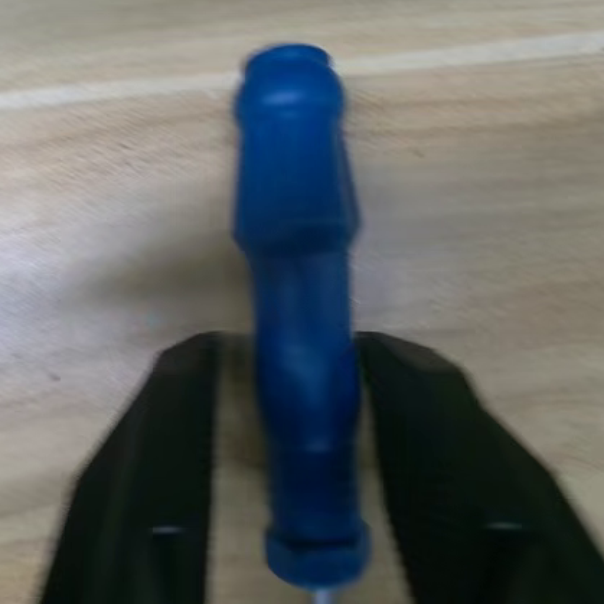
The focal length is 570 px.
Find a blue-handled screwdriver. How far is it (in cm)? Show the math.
Position in the image: (299, 385)
Endpoints: (290, 45), (307, 587)
Size in the image = √((307 − 290)² + (587 − 45)²) = 542 px
Actual size ≈ 8.9 cm
Distance from the camera = focal length × actual size / size in the image = 570 × 8.9 / 542 = 9.4 cm
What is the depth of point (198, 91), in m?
0.109
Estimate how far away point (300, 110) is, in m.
0.091
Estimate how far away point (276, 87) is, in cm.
9.1
